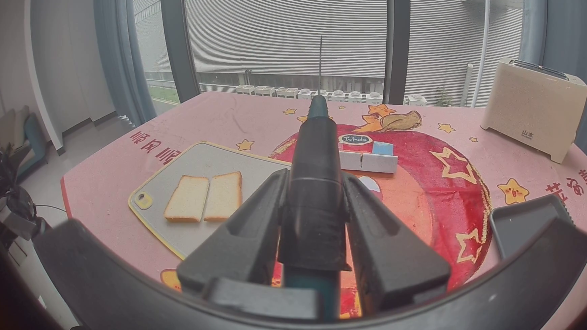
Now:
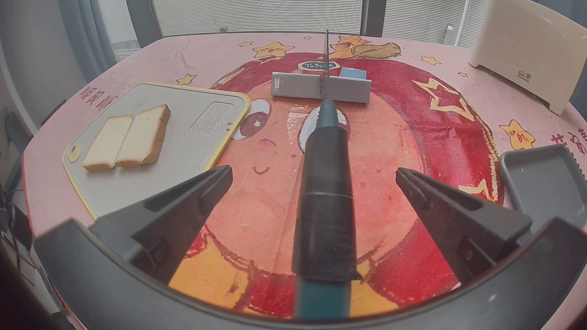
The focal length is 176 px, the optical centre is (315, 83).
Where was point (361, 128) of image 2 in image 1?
[390, 195]
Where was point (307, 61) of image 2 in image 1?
[345, 134]
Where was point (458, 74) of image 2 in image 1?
[469, 140]
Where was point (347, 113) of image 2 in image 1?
[379, 183]
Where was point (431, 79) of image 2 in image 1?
[445, 148]
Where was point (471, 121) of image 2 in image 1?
[473, 184]
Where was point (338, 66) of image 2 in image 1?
[370, 141]
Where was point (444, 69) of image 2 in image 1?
[457, 136]
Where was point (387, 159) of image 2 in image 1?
[407, 216]
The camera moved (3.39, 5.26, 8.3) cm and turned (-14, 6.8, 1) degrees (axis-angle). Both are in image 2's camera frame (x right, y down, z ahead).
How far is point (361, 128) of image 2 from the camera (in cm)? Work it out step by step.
Same point in image 1: (390, 195)
Lens distortion: too large to triangulate
Estimated depth ~ 16.9 cm
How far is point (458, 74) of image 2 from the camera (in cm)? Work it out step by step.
Same point in image 1: (469, 140)
Lens distortion: too large to triangulate
Estimated depth ~ 25.6 cm
